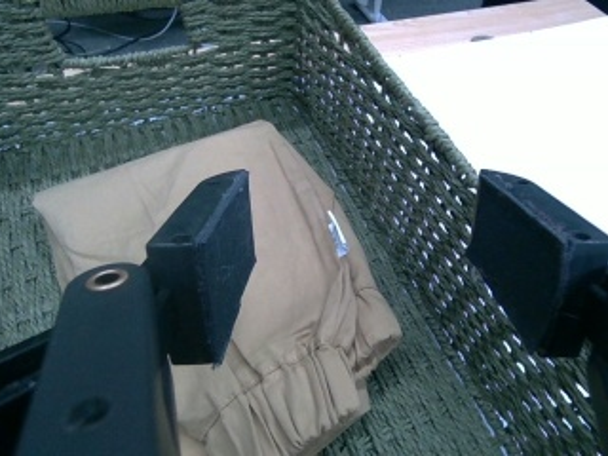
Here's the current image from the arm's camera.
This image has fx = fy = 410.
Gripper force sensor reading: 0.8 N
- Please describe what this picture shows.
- The picture shows two black gripper fingers positioned above a folded tan fabric item with a gathered edge, which lies inside a green woven basket beside a white surface.
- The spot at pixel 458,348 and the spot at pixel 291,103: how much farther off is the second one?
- Around 133 mm, I think.
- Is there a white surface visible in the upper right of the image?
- Yes, a white surface is visible in the upper right of the image.
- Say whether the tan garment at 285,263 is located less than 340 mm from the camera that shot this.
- Yep.
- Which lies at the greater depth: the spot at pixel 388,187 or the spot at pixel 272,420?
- The spot at pixel 388,187 lies farther out.
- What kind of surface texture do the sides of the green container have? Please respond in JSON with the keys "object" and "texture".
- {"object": "green container", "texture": "woven"}
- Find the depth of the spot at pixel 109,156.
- It's about 331 mm away.
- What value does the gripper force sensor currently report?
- 0.8 N
